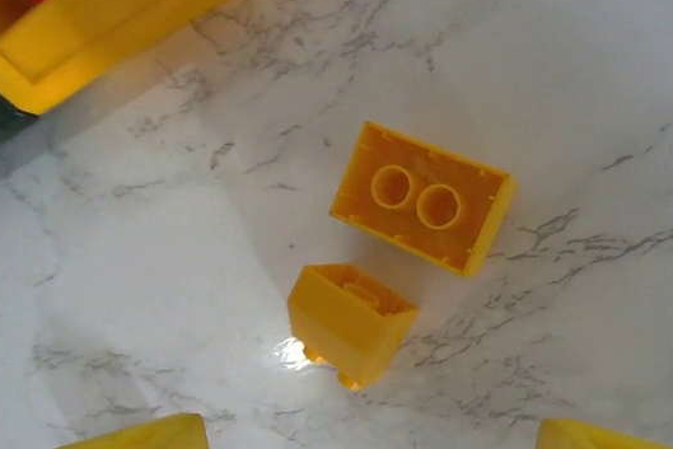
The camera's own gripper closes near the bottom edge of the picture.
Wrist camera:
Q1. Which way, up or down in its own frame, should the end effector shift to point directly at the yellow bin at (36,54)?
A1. Up

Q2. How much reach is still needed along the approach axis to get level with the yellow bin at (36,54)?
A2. Roughly 12.9 cm

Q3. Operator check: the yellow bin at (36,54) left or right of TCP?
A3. Left

